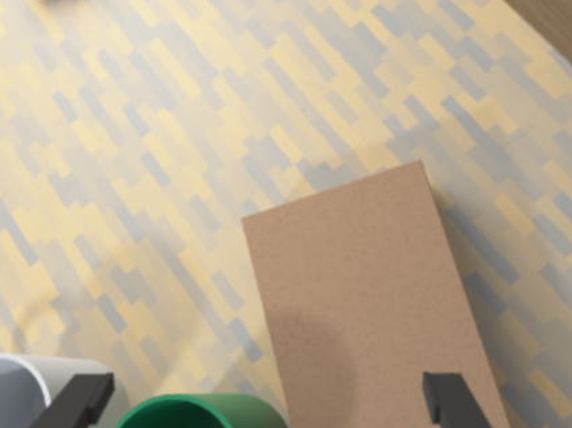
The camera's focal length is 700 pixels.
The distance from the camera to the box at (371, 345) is 17 inches.
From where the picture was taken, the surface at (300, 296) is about 18 inches away.
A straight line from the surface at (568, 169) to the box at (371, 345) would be 7 inches long.
